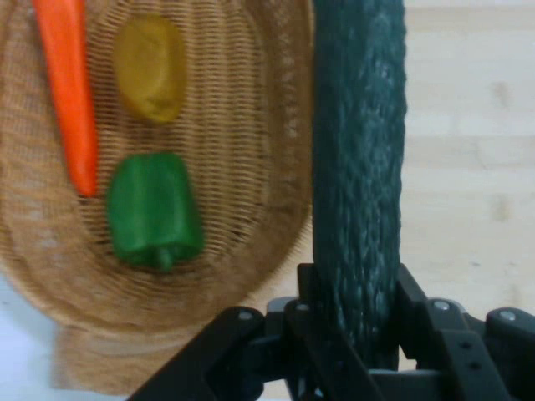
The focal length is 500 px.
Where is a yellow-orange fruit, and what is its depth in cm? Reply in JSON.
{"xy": [150, 67], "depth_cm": 39.5}
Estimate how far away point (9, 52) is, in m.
0.42
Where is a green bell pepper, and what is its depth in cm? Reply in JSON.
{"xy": [155, 210], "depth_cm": 36.6}
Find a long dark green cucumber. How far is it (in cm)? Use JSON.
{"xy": [360, 159], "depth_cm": 14.6}
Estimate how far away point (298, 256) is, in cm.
34.3
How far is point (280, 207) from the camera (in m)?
0.42
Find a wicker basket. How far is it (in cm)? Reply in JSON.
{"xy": [251, 167], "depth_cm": 42.9}
